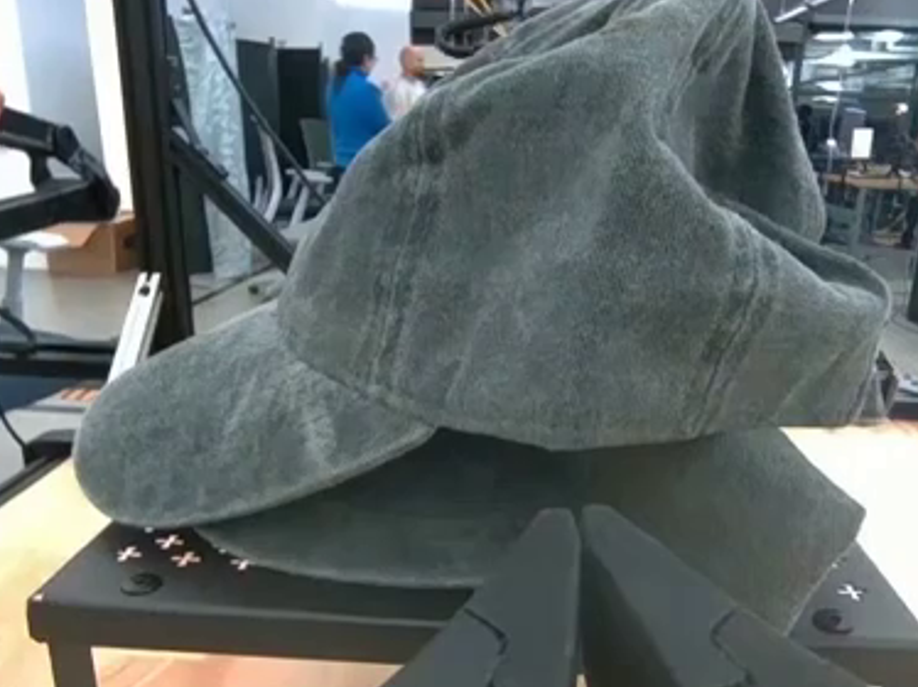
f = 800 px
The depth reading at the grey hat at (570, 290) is 16.1 cm.
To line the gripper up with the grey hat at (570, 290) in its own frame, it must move 2.1 cm up.
